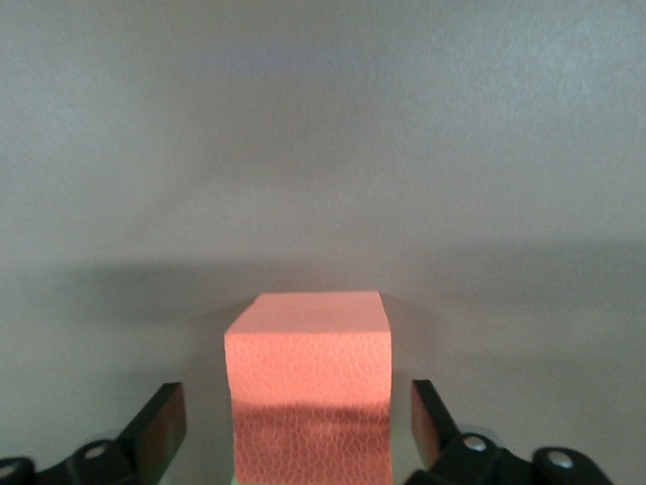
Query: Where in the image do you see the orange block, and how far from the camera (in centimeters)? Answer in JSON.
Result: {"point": [308, 343], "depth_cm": 14}
